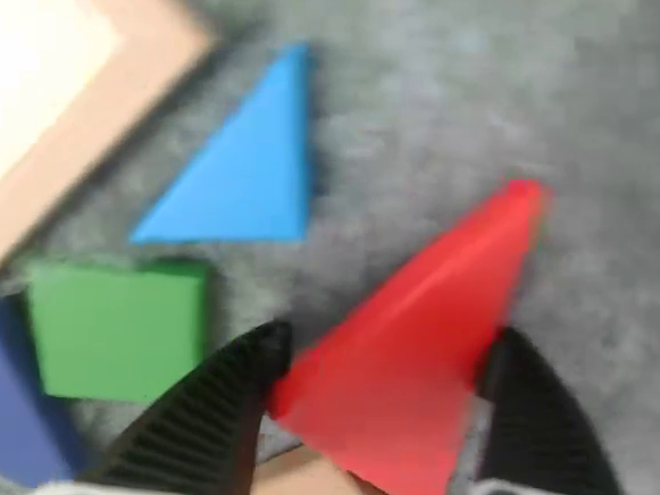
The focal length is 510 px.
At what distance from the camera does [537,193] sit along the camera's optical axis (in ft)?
0.30

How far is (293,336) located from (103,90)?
2.46 inches

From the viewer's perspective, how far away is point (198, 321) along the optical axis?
0.11 metres

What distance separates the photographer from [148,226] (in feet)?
0.31

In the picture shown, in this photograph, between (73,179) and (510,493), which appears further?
(73,179)

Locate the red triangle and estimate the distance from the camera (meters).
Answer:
(425, 309), 0.098 meters

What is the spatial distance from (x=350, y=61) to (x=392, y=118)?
1.2 centimetres

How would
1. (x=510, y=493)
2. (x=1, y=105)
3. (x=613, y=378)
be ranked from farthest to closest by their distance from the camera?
(x=613, y=378), (x=1, y=105), (x=510, y=493)

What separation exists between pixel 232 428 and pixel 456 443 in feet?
0.17

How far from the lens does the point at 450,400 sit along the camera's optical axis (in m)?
0.11

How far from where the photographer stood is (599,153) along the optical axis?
9.2 cm

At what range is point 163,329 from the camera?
107 millimetres

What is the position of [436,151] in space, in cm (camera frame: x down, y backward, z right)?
(-1.7, -9.3, 1.9)

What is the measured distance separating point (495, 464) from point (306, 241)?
52mm

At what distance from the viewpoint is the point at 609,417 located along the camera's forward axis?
119mm

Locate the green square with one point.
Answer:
(119, 325)

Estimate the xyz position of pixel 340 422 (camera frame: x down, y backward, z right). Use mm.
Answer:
(37, -108, 2)

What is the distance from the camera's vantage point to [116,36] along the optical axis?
0.08 meters

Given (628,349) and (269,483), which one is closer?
(628,349)
